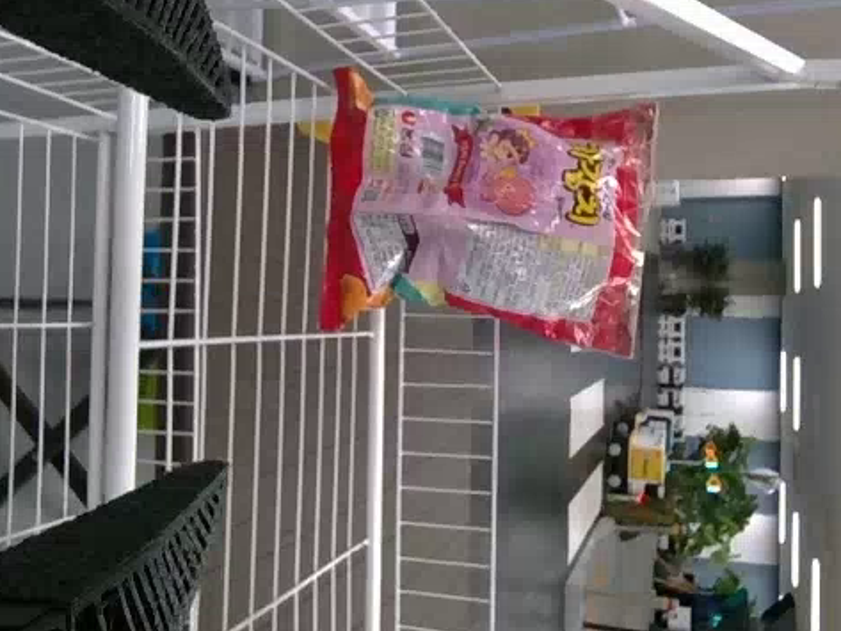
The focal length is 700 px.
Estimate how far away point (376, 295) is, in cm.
46.8
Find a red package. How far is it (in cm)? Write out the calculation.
Pixel: (504, 215)
Edges: (331, 199), (641, 225)
Span in the image = sqrt((641 - 331)^2 + (225 - 199)^2) = 311 px
True span: about 21.0 cm
Distance from the camera = focal length * true span / span in the image = 700 * 21.0 / 311 = 47.3 cm
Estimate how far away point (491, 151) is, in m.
0.458
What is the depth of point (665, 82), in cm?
48.9
